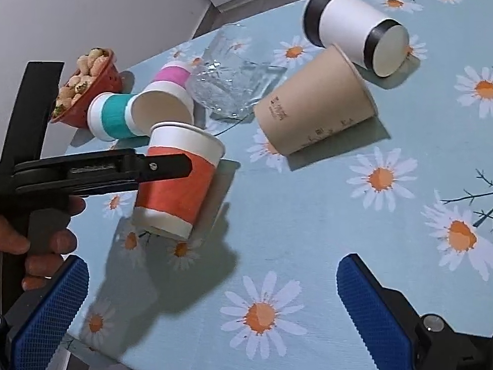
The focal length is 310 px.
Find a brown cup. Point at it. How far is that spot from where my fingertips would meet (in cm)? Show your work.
Where the fingertips would meet: at (212, 259), depth ≈ 12.9 cm
Brown cup: at (325, 98), depth ≈ 21.2 cm
Ahead = object depth − fingertip depth = 21.2 − 12.9 = 8.3 cm
Right of the fingertips ≈ 8.3 cm
Down from the fingertips ≈ -9.1 cm
Straight-line distance = √(ahead² + right² + down²) = √(8.3² + 8.3² + (-9.1)²) = 14.9 cm
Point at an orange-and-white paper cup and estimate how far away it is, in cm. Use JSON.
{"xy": [167, 205], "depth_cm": 25.2}
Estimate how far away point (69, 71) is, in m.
0.89
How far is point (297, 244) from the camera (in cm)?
22.0
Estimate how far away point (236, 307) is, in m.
0.22
